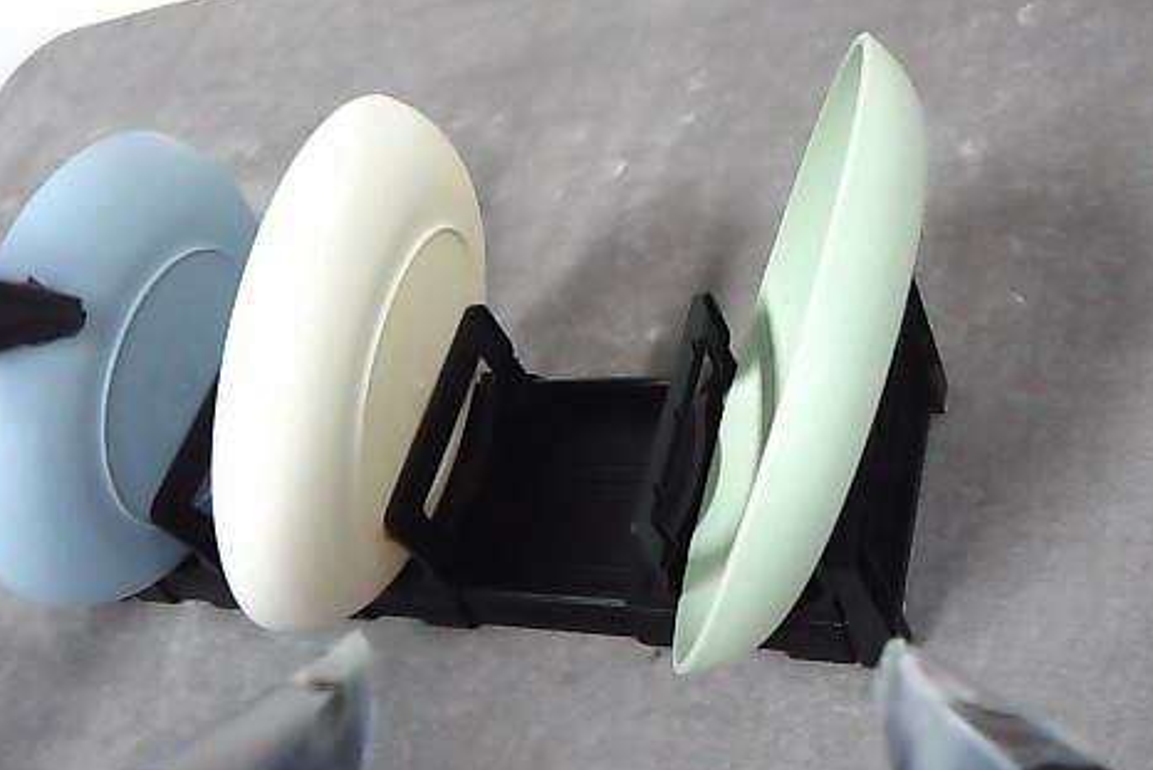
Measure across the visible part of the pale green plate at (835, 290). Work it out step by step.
Physical size ≈ 16.1 cm
Edges: (721, 661), (904, 72)
Size in pixels = √((904 - 721)² + (661 - 72)²) = 617 px
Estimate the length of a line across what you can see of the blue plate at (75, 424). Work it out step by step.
Physical size ≈ 18.3 cm
Edges: (44, 599), (143, 134)
Size in pixels = √((143 - 44)² + (599 - 134)²) = 475 px
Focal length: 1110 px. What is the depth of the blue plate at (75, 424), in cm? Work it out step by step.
Distance from the camera = focal length × physical size / size in pixels = 1110 × 18.3 / 475 = 42.8 cm
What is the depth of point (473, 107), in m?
0.659
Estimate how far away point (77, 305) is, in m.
0.393
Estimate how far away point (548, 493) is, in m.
0.476
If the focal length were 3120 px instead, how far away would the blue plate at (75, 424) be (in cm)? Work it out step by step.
Distance from the camera = focal length × physical size / size in pixels = 3120 × 18.3 / 475 = 120.2 cm
